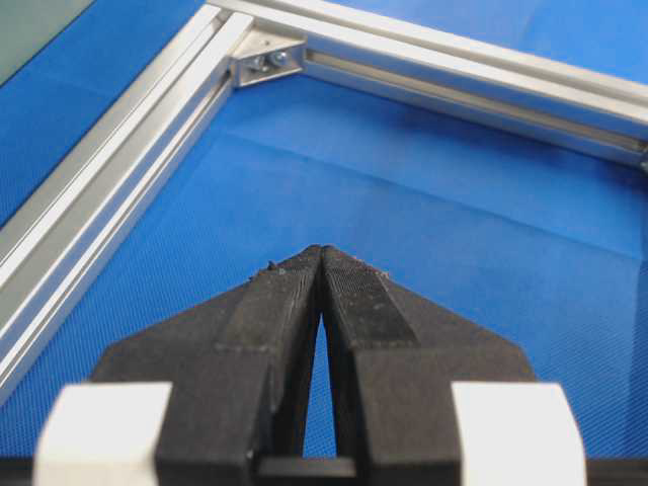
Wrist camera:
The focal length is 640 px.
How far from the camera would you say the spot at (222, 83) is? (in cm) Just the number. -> 33.7
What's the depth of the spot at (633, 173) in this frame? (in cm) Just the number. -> 31.4
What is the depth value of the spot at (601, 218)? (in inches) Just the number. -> 11.6
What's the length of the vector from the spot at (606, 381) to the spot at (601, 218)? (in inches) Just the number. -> 3.3
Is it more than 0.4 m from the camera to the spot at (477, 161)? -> no
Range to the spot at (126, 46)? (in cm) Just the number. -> 36.2
